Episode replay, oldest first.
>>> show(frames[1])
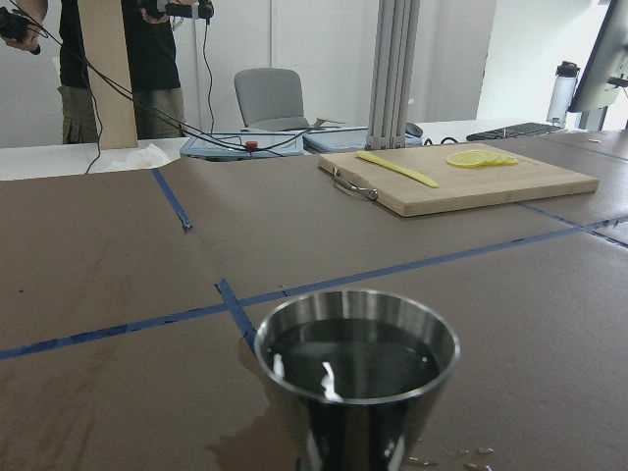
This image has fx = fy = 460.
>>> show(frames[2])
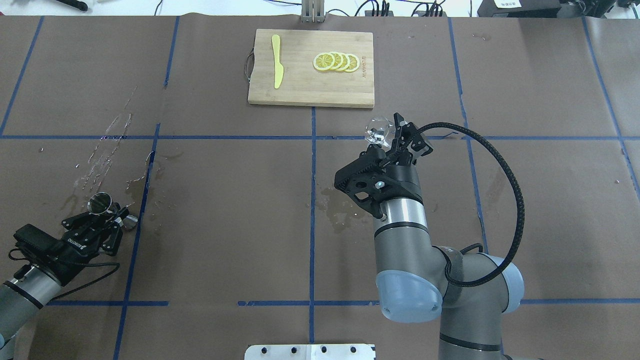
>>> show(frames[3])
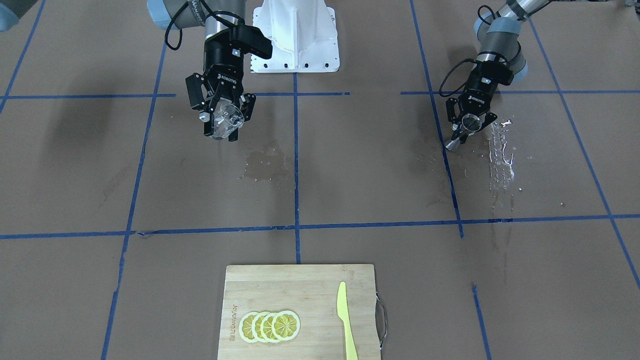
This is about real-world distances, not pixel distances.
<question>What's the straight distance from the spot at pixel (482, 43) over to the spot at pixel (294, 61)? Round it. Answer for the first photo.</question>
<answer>1.04 metres</answer>
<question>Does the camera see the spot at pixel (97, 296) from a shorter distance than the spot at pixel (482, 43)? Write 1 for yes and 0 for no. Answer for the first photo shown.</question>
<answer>1</answer>
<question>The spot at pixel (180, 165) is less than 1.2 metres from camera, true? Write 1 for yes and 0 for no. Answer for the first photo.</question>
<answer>1</answer>
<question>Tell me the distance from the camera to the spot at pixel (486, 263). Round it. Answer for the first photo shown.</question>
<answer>0.42 metres</answer>
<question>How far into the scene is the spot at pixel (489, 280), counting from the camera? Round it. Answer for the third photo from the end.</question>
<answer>0.39 metres</answer>
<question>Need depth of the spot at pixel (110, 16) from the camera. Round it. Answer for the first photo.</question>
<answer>1.08 metres</answer>
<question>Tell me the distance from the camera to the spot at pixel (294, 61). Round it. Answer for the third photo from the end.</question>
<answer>2.66 metres</answer>
